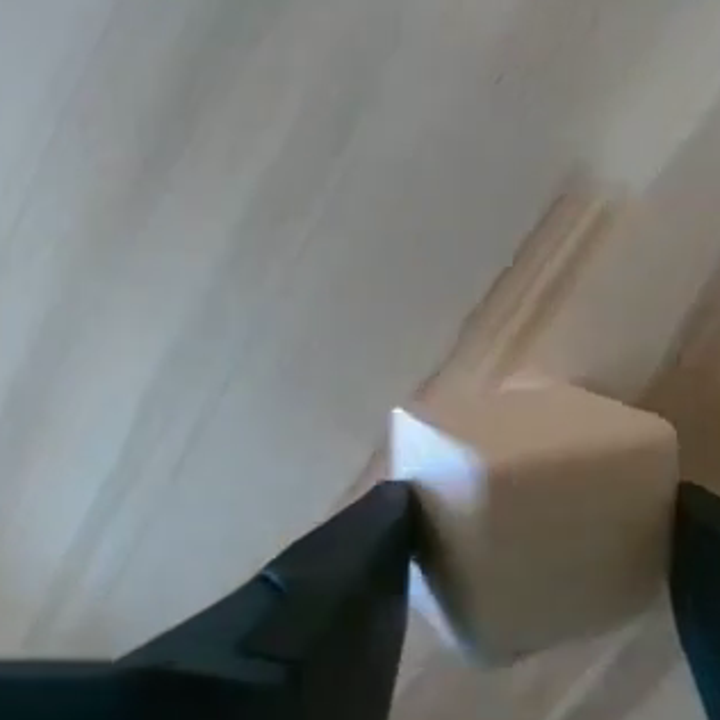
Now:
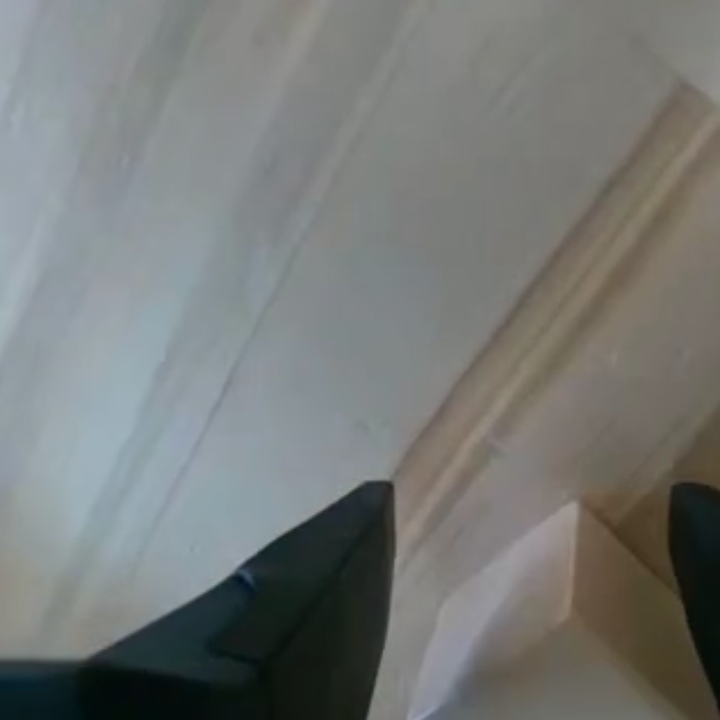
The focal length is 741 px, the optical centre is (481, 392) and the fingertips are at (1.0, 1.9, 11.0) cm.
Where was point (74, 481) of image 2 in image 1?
[57, 514]
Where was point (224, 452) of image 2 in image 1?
[205, 472]
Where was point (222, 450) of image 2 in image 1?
[202, 470]
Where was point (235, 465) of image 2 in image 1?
[213, 485]
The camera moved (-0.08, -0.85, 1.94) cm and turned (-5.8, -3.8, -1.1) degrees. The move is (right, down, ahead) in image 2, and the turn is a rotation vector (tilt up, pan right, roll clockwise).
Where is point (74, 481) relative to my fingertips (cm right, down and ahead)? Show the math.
Match in image 1: (57, 514)
Lens distortion: small
With the camera's turn undone = (57, 514) rotated by (5.8, 3.8, 1.1) degrees = (123, 428)
Disparity in y = 428 - 481 = -53 px
Pixels from centre = 428 - 392 = 36 px
Depth = (focal length · move down - pixels from centre · move ahead) / disparity = (741 · (-0.85) - 36 · 1.94) / (-53) = (-629.85 - 69.84) / (-53) = -699.69 / (-53) = 13.2 cm
Right of the camera = (x - centre x) · depth / focal length = (74 - 481) · 13.2 / 741 = -7.3 cm
Down from the camera = (y - centre y) · depth / focal length = (481 - 392) · 13.2 / 741 = 1.6 cm
Offset = (right, down, depth) - fingertips = (-7.3, 1.6, 13.2) - (1.0, 1.9, 11.0) = (-8.3, -0.3, 2.2) cm
Between the fingers? no
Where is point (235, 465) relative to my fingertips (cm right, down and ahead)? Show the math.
Match in image 1: (213, 485)
Lens distortion: small
With the camera's turn undone = (213, 485) rotated by (5.8, 3.8, 1.1) degrees = (268, 404)
Disparity in y = 404 - 465 = -61 px
Pixels from centre = 404 - 392 = 12 px
Depth = (focal length · move down - pixels from centre · move ahead) / disparity = (741 · (-0.85) - 12 · 1.94) / (-61) = (-629.85 - 23.28) / (-61) = -653.13 / (-61) = 10.7 cm
Right of the camera = (x - centre x) · depth / focal length = (235 - 481) · 10.7 / 741 = -3.6 cm
Down from the camera = (y - centre y) · depth / focal length = (465 - 392) · 10.7 / 741 = 1.1 cm
Offset = (right, down, depth) - fingertips = (-3.6, 1.1, 10.7) - (1.0, 1.9, 11.0) = (-4.6, -0.8, -0.3) cm
Between the fingers? maybe
